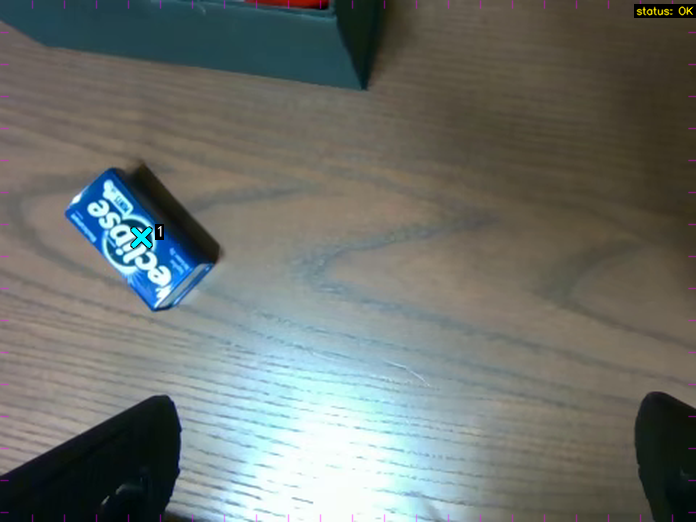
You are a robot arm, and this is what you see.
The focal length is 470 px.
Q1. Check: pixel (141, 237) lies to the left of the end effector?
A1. Yep

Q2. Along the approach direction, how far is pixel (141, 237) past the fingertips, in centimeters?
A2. About 16.1 cm

